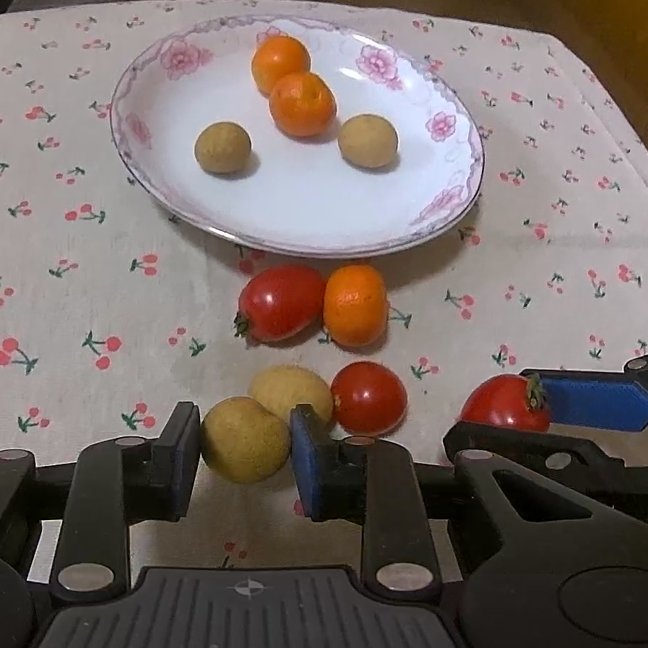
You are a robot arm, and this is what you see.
> In a NumPy image array indexed as img[row, col] with row 0 at the top, is the row index of the tan fruit at pixel (245, 439) larger than that of the orange at pixel (355, 305)? Answer in JSON.
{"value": "yes"}
> Which horizontal direction in the image must a gripper holding the orange at pixel (355, 305) go to deliver it to the tan fruit at pixel (245, 439), right or left? Answer in JSON.
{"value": "left"}
> Calling sorted(objects, key=lambda o: o.y) on pixel coordinates with y pointing down, which is last, the tan fruit at pixel (245, 439) or the orange at pixel (355, 305)? Answer in JSON.
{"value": "the tan fruit"}
